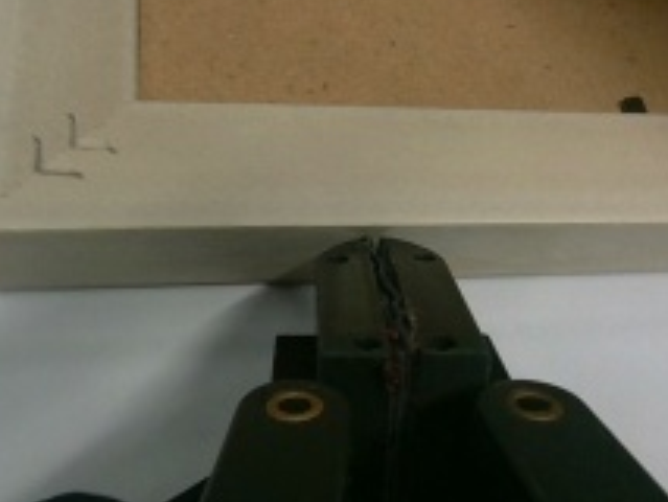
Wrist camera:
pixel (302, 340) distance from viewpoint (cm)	9.4
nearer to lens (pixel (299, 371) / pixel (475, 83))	pixel (299, 371)
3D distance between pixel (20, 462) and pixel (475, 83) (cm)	14.0
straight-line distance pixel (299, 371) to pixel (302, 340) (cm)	0.5
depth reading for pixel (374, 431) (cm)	8.1
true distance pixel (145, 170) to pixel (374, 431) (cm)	6.3
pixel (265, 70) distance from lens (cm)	17.1
